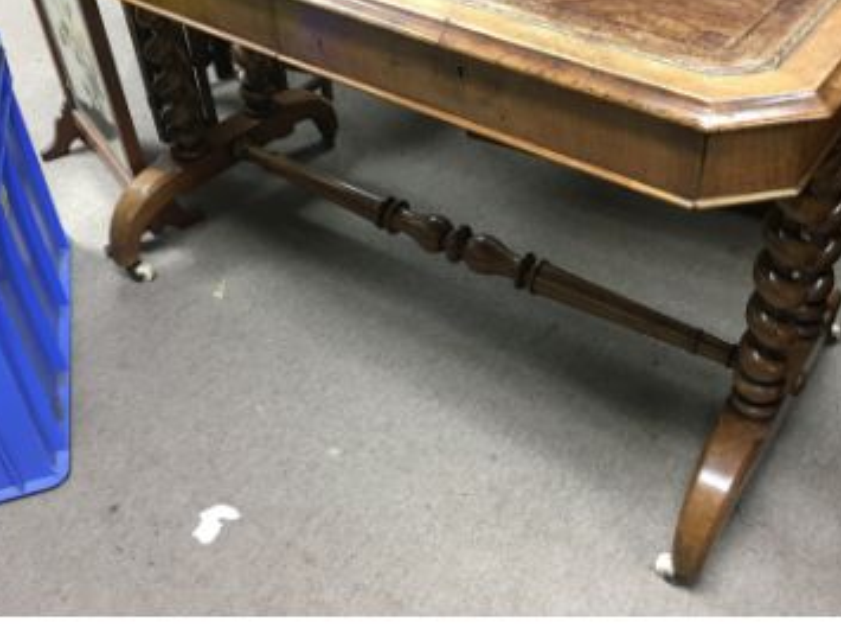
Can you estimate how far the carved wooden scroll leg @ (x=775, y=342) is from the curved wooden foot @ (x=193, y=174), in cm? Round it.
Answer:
120 cm
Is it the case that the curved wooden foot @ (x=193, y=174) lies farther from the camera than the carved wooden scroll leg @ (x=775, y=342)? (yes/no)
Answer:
yes
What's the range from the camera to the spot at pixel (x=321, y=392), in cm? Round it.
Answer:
237 cm
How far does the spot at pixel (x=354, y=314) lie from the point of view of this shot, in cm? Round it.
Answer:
253 cm
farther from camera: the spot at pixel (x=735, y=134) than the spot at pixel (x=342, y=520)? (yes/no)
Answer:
no
